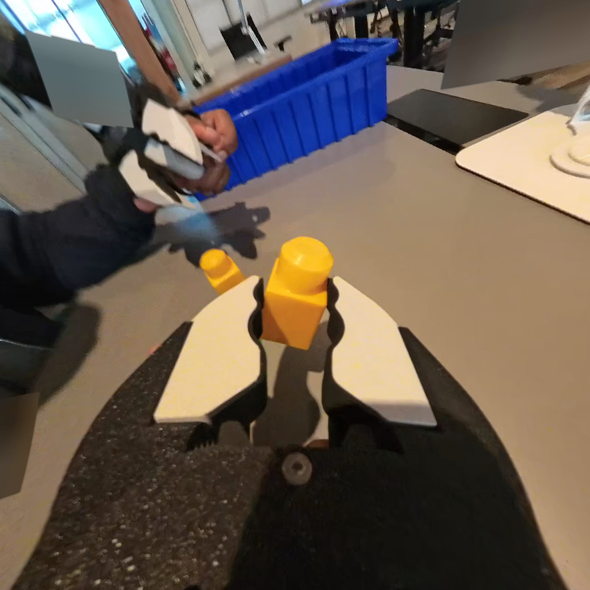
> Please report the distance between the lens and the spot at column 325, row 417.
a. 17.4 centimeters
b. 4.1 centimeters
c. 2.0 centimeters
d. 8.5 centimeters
a
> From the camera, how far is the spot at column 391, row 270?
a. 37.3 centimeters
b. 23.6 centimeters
b
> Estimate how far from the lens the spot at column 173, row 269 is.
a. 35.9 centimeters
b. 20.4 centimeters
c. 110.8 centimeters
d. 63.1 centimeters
a
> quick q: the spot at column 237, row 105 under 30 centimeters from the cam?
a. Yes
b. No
b
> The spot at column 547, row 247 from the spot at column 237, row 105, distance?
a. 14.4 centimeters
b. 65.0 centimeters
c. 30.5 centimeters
b
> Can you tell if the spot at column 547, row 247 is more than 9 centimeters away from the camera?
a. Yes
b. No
a
